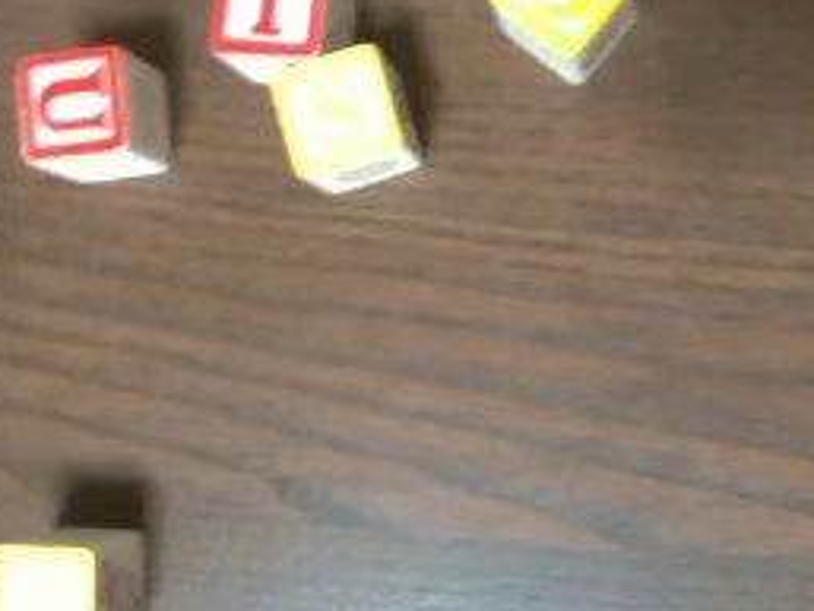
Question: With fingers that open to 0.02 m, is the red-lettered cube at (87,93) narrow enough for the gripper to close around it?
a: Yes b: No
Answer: b

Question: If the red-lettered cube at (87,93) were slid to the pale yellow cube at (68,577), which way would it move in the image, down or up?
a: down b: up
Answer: a

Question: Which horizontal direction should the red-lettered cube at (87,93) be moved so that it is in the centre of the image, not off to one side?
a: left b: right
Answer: b

